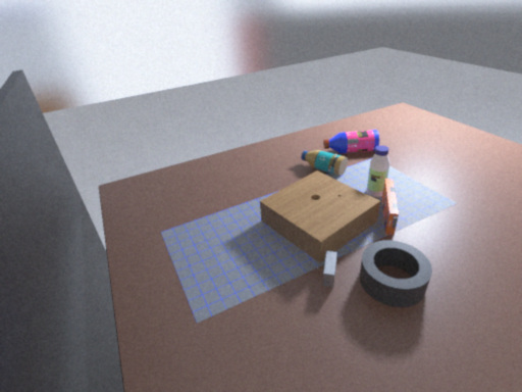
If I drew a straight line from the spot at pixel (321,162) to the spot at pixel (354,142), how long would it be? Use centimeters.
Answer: 14.6
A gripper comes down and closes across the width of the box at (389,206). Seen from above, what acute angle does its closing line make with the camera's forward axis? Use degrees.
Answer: 77
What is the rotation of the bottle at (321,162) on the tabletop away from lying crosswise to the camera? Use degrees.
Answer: 38
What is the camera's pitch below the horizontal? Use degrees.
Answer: 34
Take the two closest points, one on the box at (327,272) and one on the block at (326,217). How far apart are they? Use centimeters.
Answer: 0.8
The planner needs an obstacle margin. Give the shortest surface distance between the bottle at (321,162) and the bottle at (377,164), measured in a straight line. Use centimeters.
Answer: 8.5
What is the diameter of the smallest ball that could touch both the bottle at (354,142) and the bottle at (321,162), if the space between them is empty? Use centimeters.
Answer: 5.0
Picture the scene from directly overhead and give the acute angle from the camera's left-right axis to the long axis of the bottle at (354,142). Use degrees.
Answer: 2
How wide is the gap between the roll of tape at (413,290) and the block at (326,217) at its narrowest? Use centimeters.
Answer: 6.1
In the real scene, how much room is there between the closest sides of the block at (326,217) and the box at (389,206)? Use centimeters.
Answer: 1.5
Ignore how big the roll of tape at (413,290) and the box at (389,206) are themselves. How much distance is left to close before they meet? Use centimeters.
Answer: 7.1
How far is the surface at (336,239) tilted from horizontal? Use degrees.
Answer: 90
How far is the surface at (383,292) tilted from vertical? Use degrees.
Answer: 0
